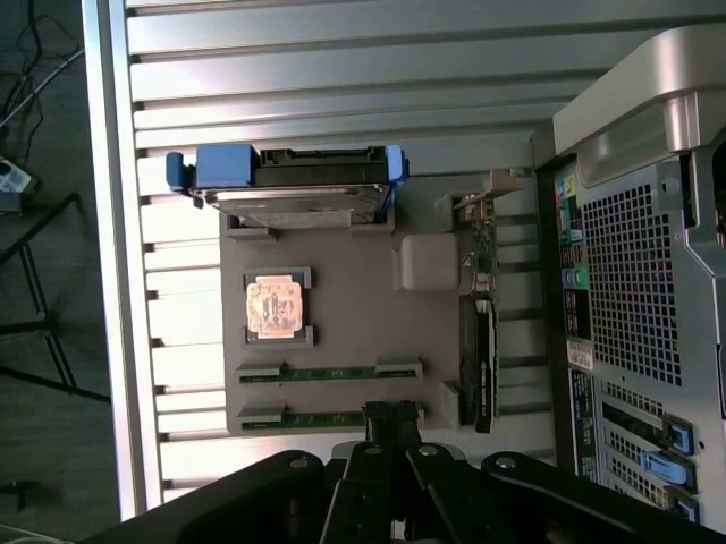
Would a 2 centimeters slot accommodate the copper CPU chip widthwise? No.
